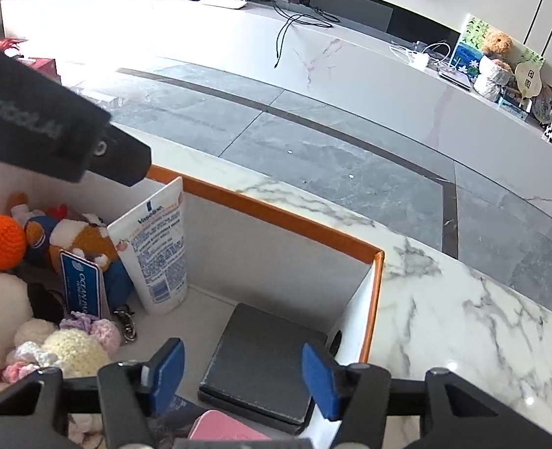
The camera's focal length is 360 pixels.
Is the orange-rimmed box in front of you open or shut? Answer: The orange-rimmed box is open at the top.
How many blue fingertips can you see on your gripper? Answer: There are two blue fingertips.
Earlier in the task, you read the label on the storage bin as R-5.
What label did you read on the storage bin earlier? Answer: The storage bin's label was R-5.
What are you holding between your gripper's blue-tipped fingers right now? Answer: Nothing
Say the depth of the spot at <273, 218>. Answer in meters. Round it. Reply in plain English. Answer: Depth: 0.2 m.
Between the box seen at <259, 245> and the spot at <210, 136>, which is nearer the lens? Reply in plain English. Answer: The box seen at <259, 245> is the nearer one.
